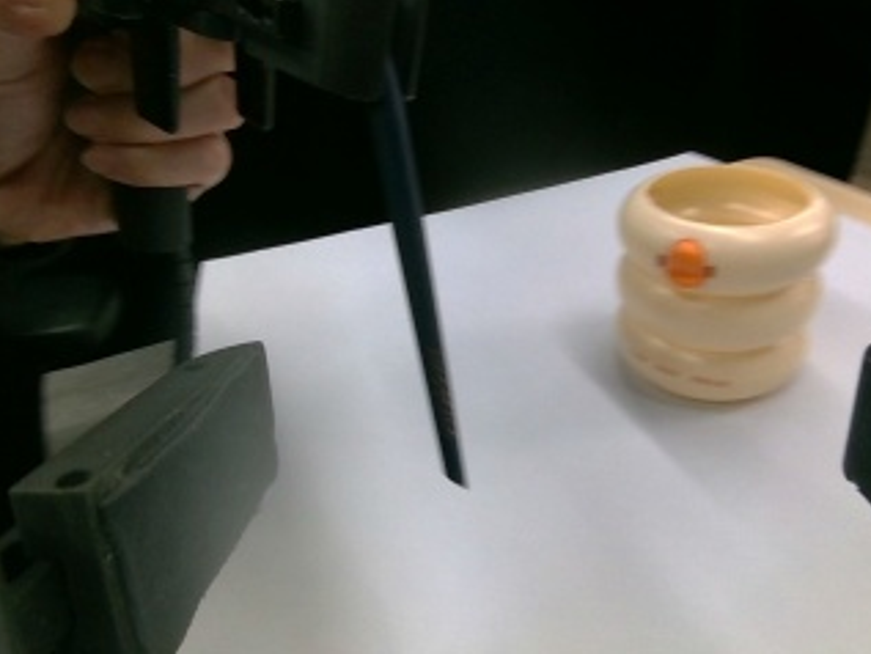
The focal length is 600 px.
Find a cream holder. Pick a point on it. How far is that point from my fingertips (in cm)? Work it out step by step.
Where the fingertips would meet: pixel (552, 358), depth ≈ 11.2 cm
Cream holder: pixel (726, 276), depth ≈ 26.4 cm
Forward = object depth - fingertip depth = 26.4 - 11.2 = 15.2 cm
Right of the fingertips ≈ 8.9 cm
Down from the fingertips ≈ -2.7 cm
Total distance = √(forward² + right² + down²) = √(15.2² + 8.9² + (-2.7)²) = 17.8 cm
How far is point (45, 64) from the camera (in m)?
0.175
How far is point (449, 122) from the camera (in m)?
0.864
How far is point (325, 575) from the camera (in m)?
0.247
